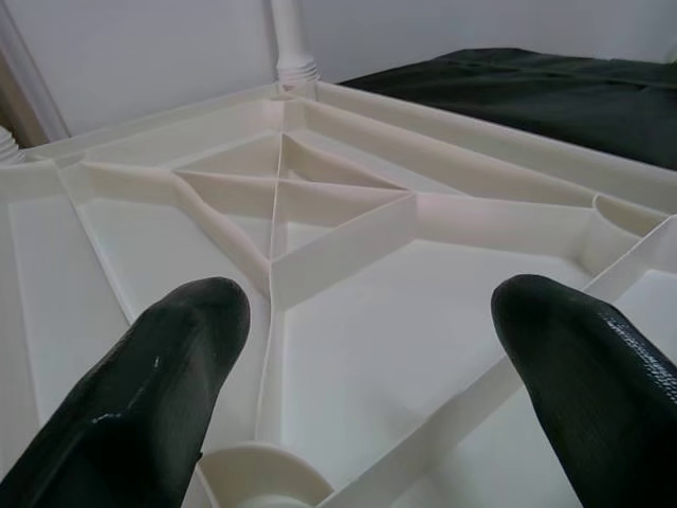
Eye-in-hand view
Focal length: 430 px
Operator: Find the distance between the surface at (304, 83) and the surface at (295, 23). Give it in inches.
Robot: 2.5 in
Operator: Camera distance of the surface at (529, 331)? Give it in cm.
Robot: 8.9 cm
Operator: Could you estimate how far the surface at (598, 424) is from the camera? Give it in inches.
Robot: 2.8 in
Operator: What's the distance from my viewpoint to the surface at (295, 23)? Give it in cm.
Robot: 49.2 cm
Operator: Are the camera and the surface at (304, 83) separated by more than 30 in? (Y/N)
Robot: N
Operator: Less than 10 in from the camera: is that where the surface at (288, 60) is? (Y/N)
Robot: N
